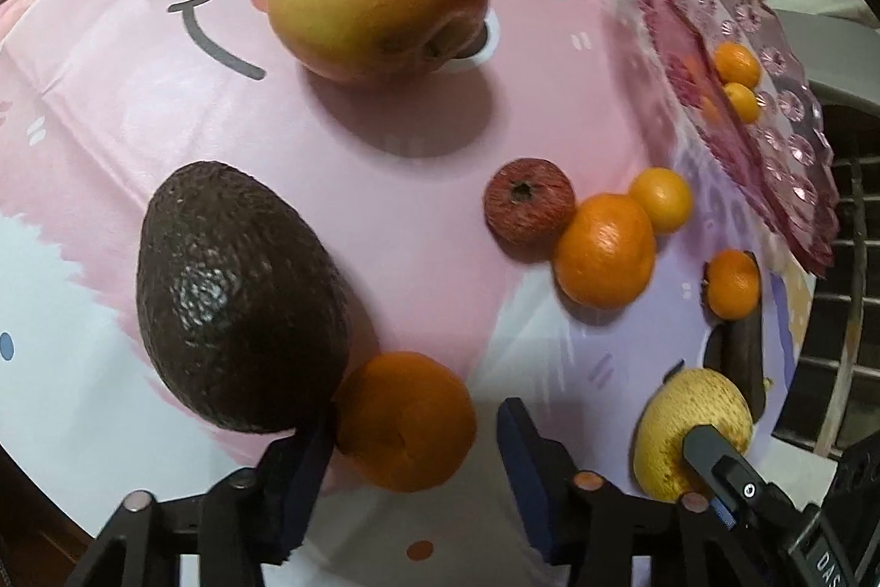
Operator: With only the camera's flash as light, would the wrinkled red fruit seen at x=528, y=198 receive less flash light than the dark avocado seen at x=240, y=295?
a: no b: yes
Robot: b
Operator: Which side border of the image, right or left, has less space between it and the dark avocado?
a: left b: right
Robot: a
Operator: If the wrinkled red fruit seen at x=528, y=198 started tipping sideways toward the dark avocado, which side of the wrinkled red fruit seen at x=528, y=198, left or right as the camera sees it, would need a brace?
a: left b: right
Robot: a
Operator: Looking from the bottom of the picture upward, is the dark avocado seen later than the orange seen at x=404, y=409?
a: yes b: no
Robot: a
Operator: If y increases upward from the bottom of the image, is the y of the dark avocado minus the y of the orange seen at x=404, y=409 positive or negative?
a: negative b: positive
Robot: b
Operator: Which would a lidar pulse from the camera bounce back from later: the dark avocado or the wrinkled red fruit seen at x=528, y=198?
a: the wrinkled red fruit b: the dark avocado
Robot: a
